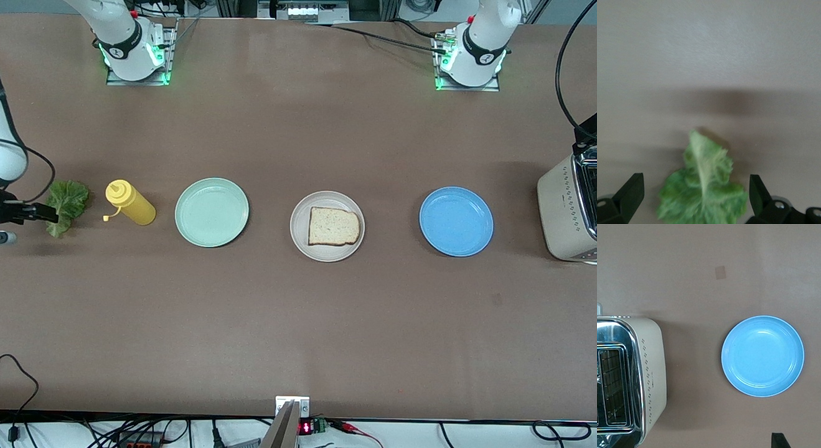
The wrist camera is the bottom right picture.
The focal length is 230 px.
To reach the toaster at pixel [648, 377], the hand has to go left.
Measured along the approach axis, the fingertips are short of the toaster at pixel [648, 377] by 27.8 cm.
